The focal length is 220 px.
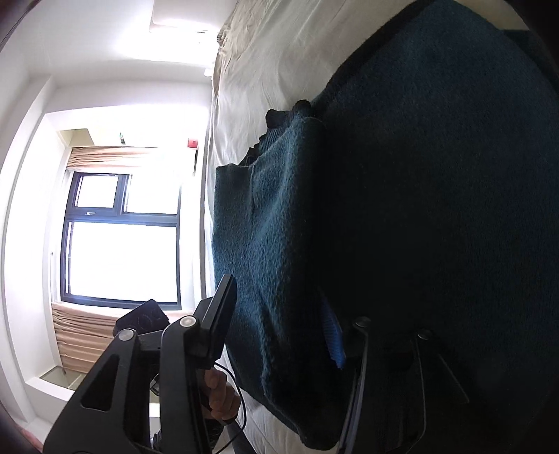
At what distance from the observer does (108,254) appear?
2.22 m

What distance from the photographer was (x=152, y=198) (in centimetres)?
249.8

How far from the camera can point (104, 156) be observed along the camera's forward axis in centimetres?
203.1

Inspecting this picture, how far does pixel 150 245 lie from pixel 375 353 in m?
2.90

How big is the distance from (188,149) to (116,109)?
1021 mm

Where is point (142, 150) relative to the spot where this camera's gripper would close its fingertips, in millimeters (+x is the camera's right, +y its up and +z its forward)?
(-1601, 952, 2023)

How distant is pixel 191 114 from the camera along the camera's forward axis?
179.2 centimetres

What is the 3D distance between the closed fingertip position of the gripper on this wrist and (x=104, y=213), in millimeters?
3146

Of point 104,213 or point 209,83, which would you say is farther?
point 104,213

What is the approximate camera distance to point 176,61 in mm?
1443

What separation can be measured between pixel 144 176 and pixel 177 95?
1.30 metres

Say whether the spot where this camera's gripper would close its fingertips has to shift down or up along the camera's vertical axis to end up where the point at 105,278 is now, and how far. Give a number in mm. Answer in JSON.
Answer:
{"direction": "down", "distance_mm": 657}

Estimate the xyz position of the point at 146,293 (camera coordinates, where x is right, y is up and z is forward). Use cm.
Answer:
(-165.3, -88.0, 233.9)

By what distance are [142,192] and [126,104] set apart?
1.28 metres

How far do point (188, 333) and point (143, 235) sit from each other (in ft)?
9.47

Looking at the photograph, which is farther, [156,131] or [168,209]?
[168,209]

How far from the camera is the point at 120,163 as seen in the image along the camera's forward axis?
2131 mm

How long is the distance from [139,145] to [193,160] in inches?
30.39

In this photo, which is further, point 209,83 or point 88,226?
point 88,226

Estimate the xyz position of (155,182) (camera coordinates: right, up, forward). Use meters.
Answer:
(-1.573, 0.577, 2.511)

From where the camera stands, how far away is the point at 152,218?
8.171 ft

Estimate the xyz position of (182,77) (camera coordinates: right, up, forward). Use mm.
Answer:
(-914, 1493, 1642)

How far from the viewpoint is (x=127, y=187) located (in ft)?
7.86

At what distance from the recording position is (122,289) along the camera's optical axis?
2223 mm
